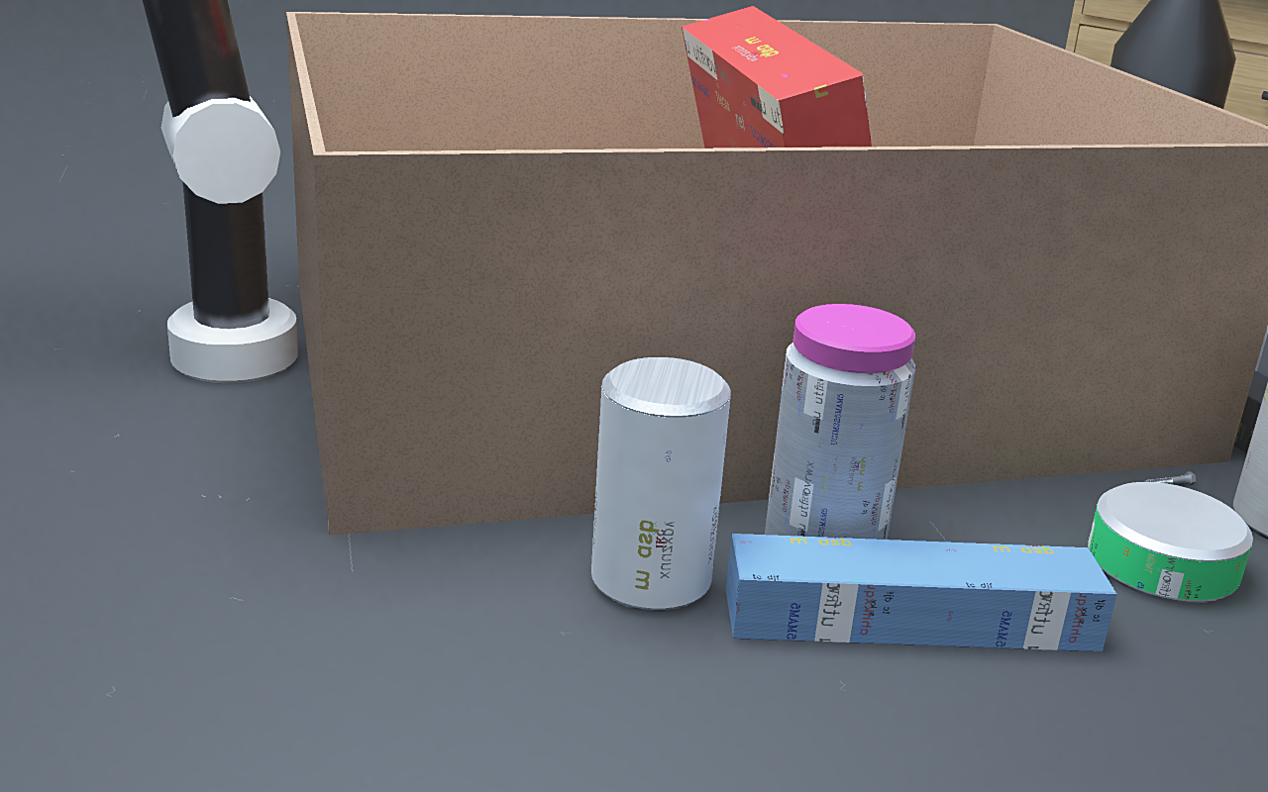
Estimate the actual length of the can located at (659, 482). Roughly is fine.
13 cm
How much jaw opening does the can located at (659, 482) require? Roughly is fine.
6 cm
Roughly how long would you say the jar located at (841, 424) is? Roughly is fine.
13 cm
